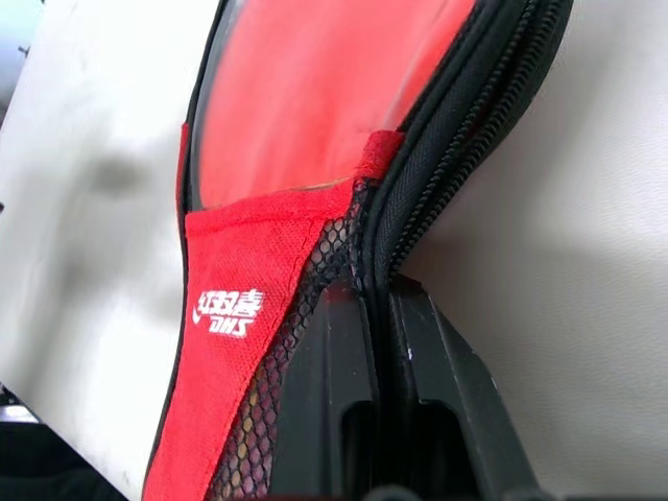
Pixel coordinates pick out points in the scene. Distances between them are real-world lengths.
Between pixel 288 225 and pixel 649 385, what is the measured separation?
8.7cm

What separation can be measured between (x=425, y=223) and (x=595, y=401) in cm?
5.1

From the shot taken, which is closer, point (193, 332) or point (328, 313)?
point (328, 313)

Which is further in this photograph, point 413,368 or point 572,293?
point 572,293

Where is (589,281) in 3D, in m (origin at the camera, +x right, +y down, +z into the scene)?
(0.057, 0.007, 0.090)

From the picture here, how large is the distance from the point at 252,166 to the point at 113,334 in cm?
16.2

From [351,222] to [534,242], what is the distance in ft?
0.148

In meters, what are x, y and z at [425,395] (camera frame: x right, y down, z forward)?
(0.014, 0.022, 0.062)

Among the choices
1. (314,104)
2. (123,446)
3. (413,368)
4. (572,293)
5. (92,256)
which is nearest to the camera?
(413,368)

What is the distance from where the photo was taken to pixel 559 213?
9.6cm

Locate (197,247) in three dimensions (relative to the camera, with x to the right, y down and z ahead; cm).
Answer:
(-4.8, -0.1, 15.0)

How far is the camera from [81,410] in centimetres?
24.4

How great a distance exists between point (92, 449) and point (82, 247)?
0.150 metres

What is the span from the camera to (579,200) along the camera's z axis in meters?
0.095

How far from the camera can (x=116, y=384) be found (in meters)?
0.227

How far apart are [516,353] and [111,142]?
338mm

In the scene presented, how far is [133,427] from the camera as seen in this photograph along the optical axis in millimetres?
208

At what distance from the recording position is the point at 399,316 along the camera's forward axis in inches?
2.94

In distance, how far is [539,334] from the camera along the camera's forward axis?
3.63 inches

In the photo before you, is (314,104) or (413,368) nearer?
(413,368)

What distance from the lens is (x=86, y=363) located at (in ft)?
0.842

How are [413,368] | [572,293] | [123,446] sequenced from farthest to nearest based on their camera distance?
1. [123,446]
2. [572,293]
3. [413,368]

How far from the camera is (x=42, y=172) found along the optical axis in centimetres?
41.4
